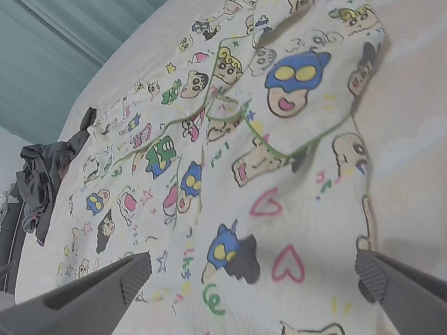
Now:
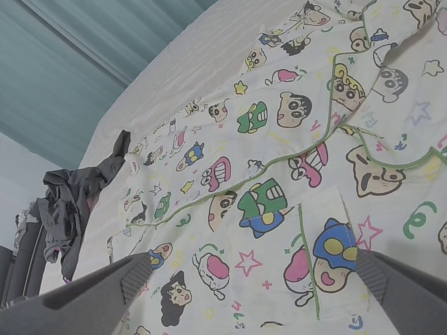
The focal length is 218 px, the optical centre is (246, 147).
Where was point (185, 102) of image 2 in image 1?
[135, 81]
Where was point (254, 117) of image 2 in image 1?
[173, 92]
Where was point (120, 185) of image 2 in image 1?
[84, 154]
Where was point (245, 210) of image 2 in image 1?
[149, 159]
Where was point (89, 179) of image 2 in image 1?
[60, 151]
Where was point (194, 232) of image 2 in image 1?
[122, 179]
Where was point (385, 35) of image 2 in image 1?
[266, 20]
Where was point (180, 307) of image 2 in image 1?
[107, 237]
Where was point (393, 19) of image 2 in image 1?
[275, 6]
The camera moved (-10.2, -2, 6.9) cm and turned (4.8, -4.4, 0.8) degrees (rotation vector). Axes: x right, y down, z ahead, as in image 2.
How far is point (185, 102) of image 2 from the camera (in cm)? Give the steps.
Match in image 1: (135, 81)
Lens distortion: too large to triangulate
Estimated depth ≈ 46.8 cm
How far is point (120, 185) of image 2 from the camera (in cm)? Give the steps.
Match in image 1: (84, 154)
Lens distortion: too large to triangulate
Estimated depth ≈ 47.8 cm
